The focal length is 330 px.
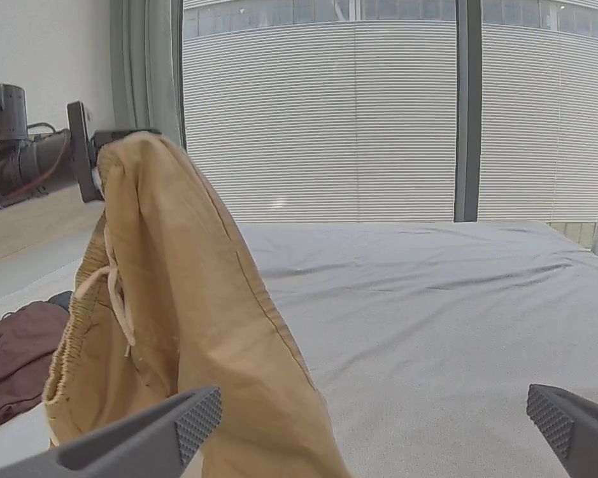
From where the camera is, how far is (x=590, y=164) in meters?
1.141

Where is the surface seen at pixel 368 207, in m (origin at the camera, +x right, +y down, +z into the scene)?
(0.333, -0.151, 1.573)

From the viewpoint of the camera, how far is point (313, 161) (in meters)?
1.567

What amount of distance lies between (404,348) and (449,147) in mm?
1170

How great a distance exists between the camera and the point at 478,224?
1.277m

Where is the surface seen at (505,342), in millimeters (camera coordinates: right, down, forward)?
(383, 205, 534)

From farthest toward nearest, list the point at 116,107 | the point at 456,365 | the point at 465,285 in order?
the point at 116,107
the point at 465,285
the point at 456,365

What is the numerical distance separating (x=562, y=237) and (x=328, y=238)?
3.099ft

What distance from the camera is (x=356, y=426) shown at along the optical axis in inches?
16.79

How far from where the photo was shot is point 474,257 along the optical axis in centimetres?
94.4

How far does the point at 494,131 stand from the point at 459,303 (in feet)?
3.163

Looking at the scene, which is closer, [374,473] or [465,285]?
[374,473]

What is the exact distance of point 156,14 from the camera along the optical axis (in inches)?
52.37

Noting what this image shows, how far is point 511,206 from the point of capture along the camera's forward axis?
1.303m

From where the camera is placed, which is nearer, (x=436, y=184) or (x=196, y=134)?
(x=436, y=184)

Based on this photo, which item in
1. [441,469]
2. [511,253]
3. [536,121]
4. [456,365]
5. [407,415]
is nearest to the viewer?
[441,469]

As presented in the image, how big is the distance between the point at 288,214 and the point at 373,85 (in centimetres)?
74.5

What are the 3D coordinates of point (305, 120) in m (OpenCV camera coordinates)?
(0.018, -0.558, 1.523)

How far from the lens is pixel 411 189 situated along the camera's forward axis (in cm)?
150.8

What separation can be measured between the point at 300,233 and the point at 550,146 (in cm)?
120.4

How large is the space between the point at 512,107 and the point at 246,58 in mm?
1278

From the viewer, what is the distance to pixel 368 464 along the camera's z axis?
1.192ft

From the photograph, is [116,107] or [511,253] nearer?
[511,253]
